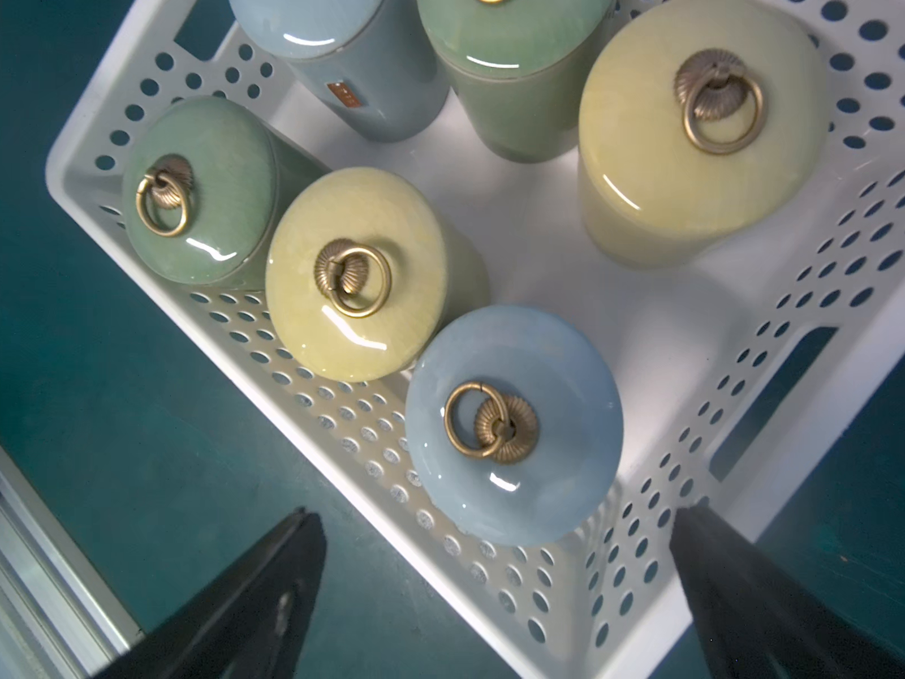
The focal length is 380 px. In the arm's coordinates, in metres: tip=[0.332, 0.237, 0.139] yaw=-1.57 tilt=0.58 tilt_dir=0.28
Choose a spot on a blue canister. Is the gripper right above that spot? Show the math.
Blue canister: pixel (518, 475)
Going straight down, the gripper lands at: (511, 494)
Gap right in the image ≈ 0.003 m
Gap up in the image ≈ 0.006 m
Image right, in the arm's axes = (cos(yaw), sin(yaw)) = (cos(-1.57), sin(-1.57)) = (0.001, -1.000)
Image up, in the arm's axes = (-sin(yaw), cos(yaw)) = (1.000, 0.001)
Move = gap right × image right + gap up × image up = 0.003 × (0.001, -1.000) + 0.006 × (1.000, 0.001) = (0.006, -0.003) m
Goal = tip + move = (0.332, 0.237) + (0.006, -0.003) = (0.338, 0.234) m
Length of the move = √(0.006² + (-0.003)²) = 0.007 m
Lined up (within 0.02 m)? 0.007 < 0.02, so yes
